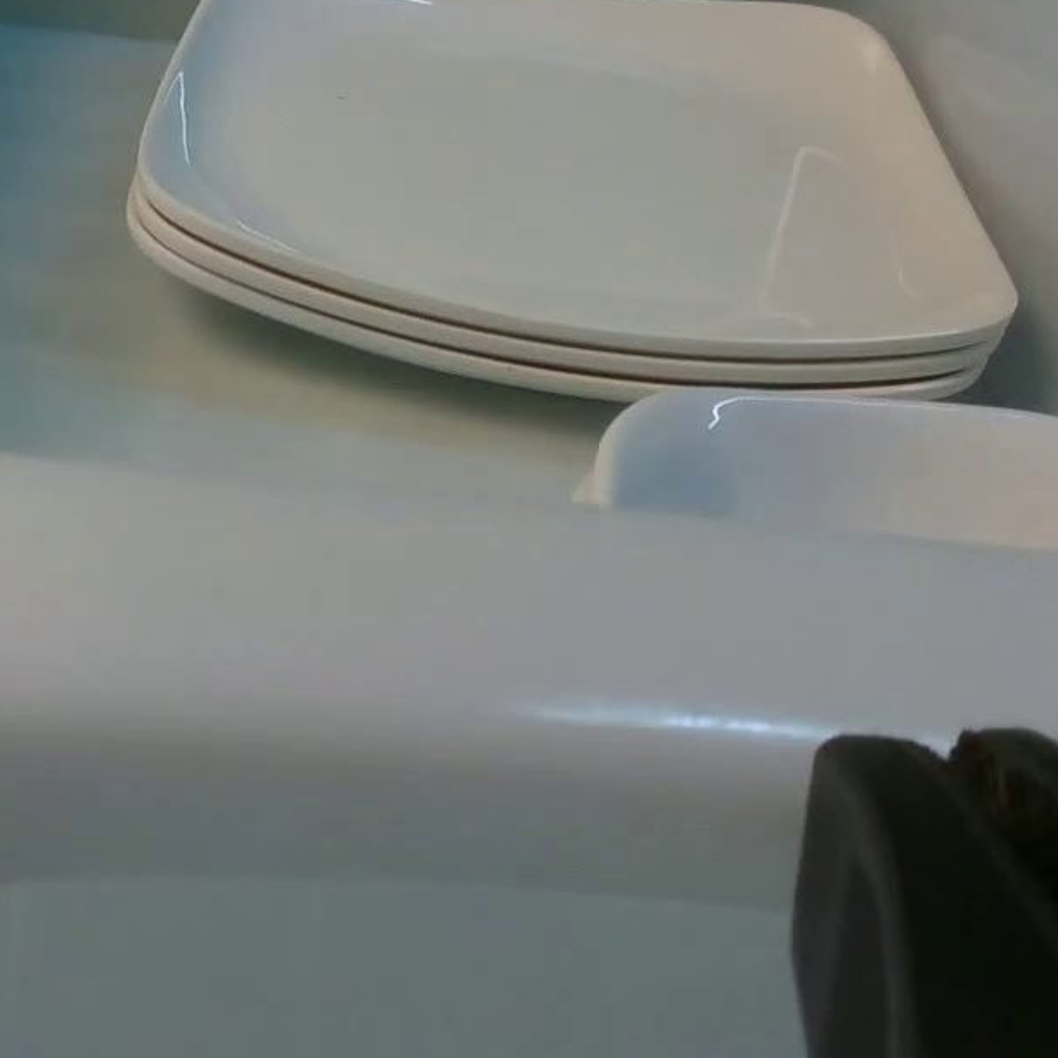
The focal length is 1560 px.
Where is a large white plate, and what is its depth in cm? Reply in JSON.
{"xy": [625, 172], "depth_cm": 48.5}
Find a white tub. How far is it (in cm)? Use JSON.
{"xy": [232, 740], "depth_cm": 12.1}
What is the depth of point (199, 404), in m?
0.397
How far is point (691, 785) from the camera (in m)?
0.120
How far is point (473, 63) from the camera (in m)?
0.529
